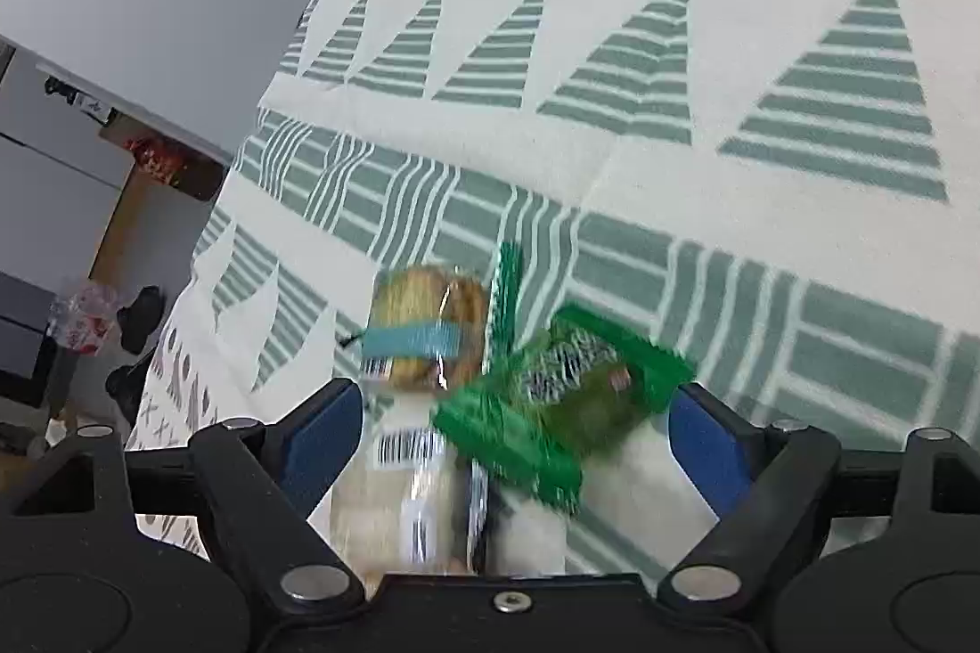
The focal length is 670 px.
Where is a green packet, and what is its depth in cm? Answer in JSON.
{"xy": [570, 393], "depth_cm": 16.5}
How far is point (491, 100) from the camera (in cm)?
27.8
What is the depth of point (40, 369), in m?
2.525
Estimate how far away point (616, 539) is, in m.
0.169
